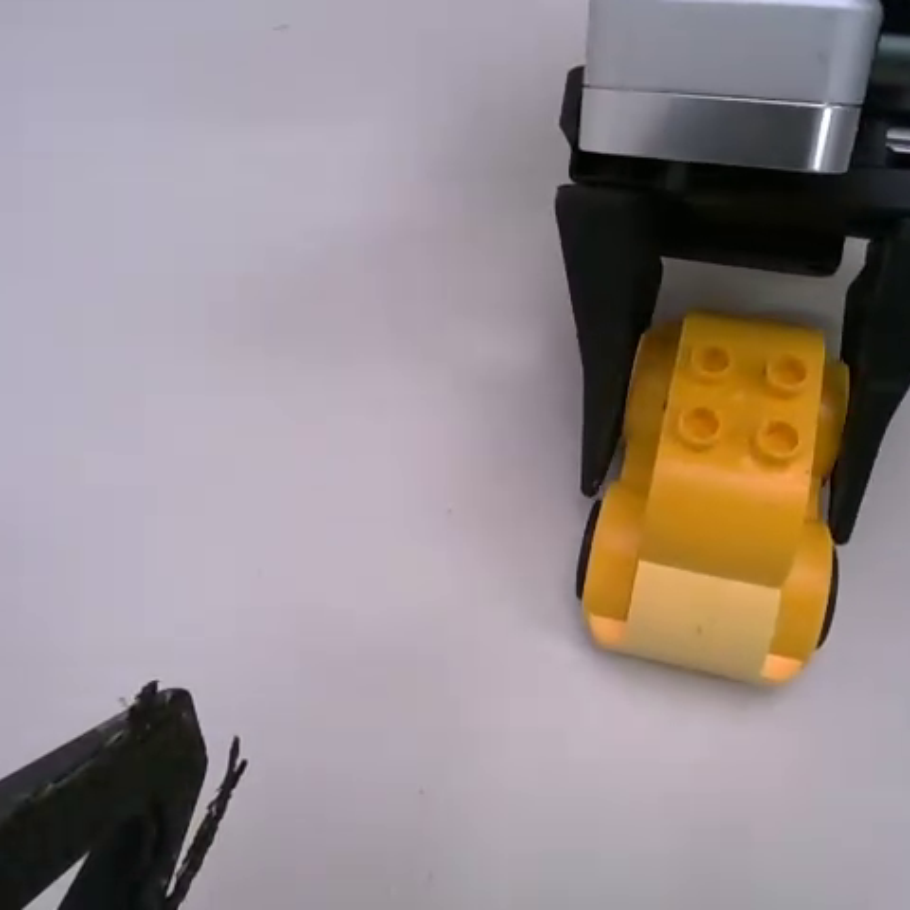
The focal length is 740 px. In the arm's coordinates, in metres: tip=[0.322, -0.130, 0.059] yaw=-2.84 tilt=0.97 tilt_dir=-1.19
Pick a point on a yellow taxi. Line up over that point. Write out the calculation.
Yellow taxi: pixel (719, 491)
Spot straight below the gripper: (607, 795)
Error right in the picture ≈ 0.030 m
Error up in the picture ≈ 0.057 m
Picture right, in the arm's axes = (cos(yaw), sin(yaw)) = (cos(-2.84), sin(-2.84)) = (-0.955, -0.297)
Picture up, in the arm's axes = (-sin(yaw), cos(yaw)) = (0.297, -0.955)
Move = error right * picture right + error up * picture up = 0.030 * (-0.955, -0.297) + 0.057 * (0.297, -0.955) = (-0.012, -0.063) m
Goal = tip + move = (0.322, -0.130) + (-0.012, -0.063) = (0.310, -0.193) m
Length of the move = sqrt((-0.012)^2 + (-0.063)^2) = 0.064 m
Lined up before the move (within 0.02 m)? 0.064 >= 0.02, so no
